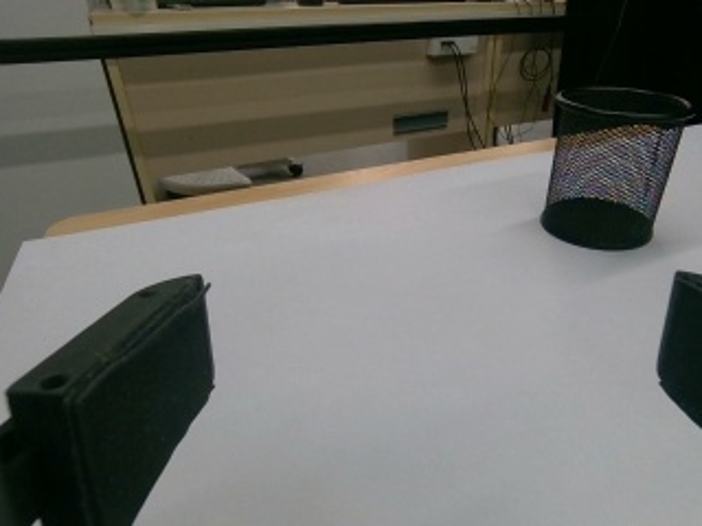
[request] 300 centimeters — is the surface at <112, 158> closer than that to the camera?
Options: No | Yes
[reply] Yes
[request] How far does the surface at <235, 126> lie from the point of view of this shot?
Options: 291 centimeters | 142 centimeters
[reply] 142 centimeters
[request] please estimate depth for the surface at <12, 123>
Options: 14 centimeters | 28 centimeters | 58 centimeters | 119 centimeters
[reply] 119 centimeters
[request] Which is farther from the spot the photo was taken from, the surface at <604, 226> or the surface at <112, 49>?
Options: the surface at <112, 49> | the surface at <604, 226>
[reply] the surface at <112, 49>
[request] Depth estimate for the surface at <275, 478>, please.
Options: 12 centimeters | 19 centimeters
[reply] 19 centimeters
